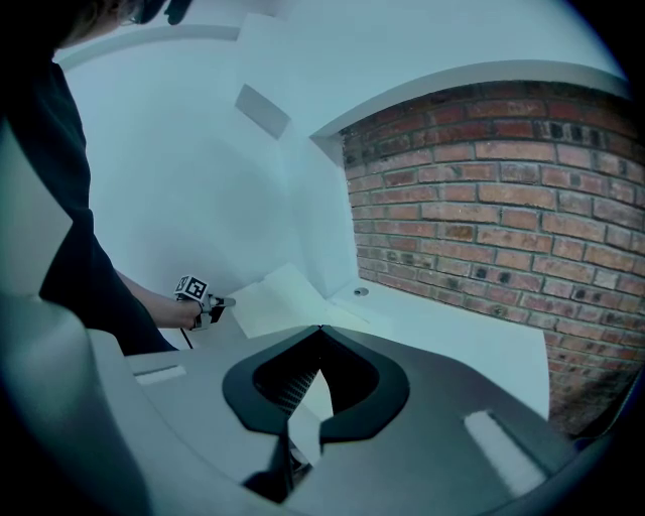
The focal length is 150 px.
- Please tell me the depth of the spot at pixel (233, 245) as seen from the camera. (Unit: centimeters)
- around 55.2 cm
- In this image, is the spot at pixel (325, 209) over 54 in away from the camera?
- nope
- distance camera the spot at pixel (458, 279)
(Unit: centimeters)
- around 40.7 cm
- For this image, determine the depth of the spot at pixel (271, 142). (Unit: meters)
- around 0.551 m
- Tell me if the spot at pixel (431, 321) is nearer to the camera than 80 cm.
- yep
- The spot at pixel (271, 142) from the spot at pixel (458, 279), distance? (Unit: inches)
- around 35.1 in
